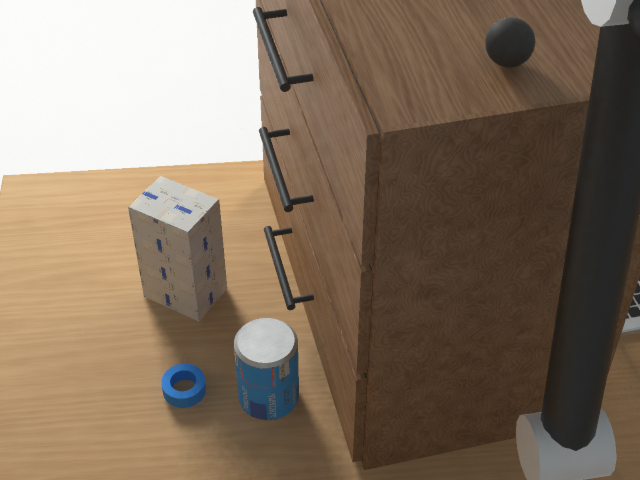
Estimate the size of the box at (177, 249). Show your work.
True span ≈ 18.2 cm
Opposite edges: (171, 180), (183, 314)
Span in pixels = √((183 − 171)² + (314 − 180)²) = 135 px
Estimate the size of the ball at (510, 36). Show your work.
True span ≈ 4.1 cm
Opposite edges: (510, 17), (510, 66)
Span in pixels = 66 − 17 = 49 px
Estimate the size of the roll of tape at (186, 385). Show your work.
True span ≈ 5.3 cm
Opposite edges: (162, 389), (205, 382)
Span in pixels = √((205 − 162)² + (389 − 382)²) = 44 px
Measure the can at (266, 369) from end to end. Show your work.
True span ≈ 12.4 cm
Opposite edges: (264, 318), (268, 419)
Span in pixels = √((268 − 264)² + (419 − 318)²) = 101 px
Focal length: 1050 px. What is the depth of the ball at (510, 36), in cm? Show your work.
Distance = focal length × true span / span in pixels = 1050 × 4.1 / 49 = 87.9 cm
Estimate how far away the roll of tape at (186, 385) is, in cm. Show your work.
Distance = focal length × true span / span in pixels = 1050 × 5.3 / 44 = 126.5 cm
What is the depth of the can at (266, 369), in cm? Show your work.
Distance = focal length × true span / span in pixels = 1050 × 12.4 / 101 = 128.9 cm
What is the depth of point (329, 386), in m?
1.280
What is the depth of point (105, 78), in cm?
301.2
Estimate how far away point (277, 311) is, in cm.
138.0
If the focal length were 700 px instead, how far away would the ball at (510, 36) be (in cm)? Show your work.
Distance = focal length × true span / span in pixels = 700 × 4.1 / 49 = 58.6 cm
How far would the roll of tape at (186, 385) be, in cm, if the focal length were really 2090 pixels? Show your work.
Distance = focal length × true span / span in pixels = 2090 × 5.3 / 44 = 251.8 cm
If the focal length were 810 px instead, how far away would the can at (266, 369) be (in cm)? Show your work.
Distance = focal length × true span / span in pixels = 810 × 12.4 / 101 = 99.4 cm
